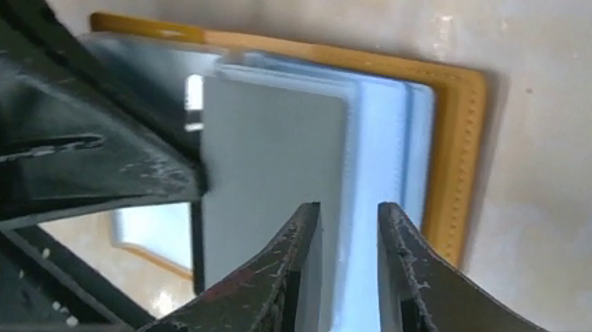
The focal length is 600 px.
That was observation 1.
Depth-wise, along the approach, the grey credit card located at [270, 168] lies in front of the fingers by 3.5 cm.
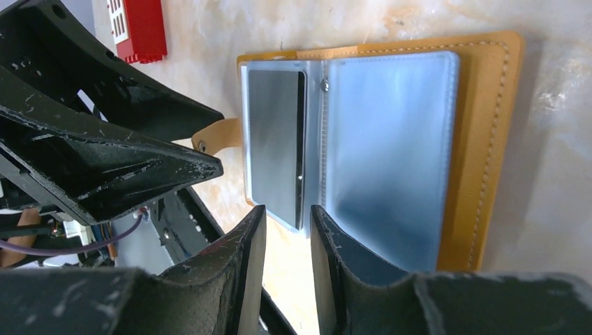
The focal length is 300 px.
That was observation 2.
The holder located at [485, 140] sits 8.9 cm from the gripper's fingertips.
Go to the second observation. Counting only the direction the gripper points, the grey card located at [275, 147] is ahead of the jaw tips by 3.9 cm.
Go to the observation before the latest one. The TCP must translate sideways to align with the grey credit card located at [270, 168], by 2.7 cm left.
